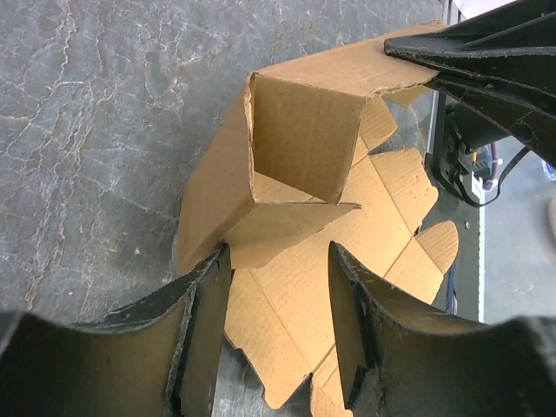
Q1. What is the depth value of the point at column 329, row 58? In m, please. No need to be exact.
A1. approx. 0.16m

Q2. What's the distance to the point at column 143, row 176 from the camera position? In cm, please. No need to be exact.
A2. approx. 18cm

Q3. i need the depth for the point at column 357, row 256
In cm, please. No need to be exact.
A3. approx. 27cm

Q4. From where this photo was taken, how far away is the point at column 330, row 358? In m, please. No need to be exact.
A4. approx. 0.23m

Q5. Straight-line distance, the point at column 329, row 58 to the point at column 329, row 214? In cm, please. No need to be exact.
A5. approx. 8cm

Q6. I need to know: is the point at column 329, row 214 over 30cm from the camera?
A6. no

